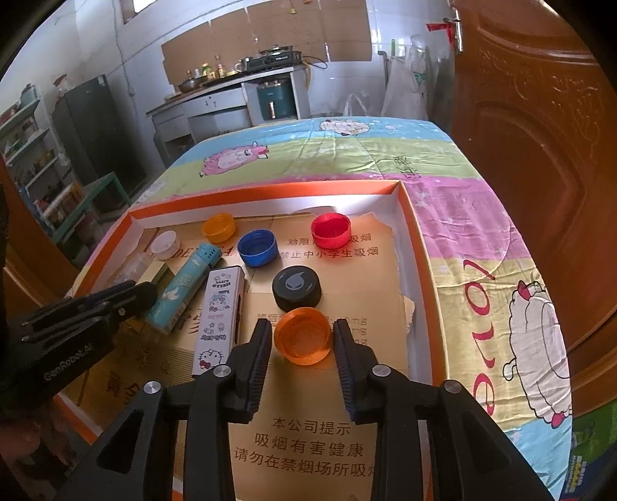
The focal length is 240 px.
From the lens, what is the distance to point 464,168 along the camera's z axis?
24.3 centimetres

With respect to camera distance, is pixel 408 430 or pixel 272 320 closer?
pixel 408 430

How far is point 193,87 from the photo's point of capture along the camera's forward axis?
120.7cm

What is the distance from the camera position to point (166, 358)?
13.2 cm

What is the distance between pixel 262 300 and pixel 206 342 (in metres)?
0.046

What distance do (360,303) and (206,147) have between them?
1.539 feet

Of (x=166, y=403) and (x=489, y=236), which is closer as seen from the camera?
(x=166, y=403)

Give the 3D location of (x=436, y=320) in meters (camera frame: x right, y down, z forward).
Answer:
(0.064, 0.027, 0.100)

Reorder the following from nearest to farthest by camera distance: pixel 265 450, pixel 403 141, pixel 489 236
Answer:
pixel 265 450
pixel 489 236
pixel 403 141

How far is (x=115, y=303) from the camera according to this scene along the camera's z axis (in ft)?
0.386

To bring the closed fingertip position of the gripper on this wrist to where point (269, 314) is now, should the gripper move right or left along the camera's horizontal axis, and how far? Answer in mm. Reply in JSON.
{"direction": "left", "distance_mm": 23}

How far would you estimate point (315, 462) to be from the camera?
0.290 ft

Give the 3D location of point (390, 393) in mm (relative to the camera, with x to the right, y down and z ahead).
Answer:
(28, 42, 66)

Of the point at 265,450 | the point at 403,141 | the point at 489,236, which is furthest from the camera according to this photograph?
the point at 403,141

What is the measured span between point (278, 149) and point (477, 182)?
28.3 cm

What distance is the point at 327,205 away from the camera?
197 mm

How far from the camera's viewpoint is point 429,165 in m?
0.252

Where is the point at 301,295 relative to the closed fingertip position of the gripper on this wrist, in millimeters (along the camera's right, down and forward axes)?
(-2, -18, 7)

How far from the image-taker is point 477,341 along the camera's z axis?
0.113m

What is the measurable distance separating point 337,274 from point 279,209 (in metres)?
0.086

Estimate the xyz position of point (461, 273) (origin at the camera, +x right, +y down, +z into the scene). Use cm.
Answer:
(11.5, 0.7, 14.7)

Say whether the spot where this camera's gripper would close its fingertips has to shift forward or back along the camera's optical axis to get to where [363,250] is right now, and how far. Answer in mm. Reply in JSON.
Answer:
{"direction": "forward", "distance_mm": 39}

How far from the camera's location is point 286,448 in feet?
0.312

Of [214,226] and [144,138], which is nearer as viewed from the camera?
[214,226]

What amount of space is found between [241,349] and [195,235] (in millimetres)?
161

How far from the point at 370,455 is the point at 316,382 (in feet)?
0.167

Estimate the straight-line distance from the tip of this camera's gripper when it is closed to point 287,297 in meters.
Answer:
0.022
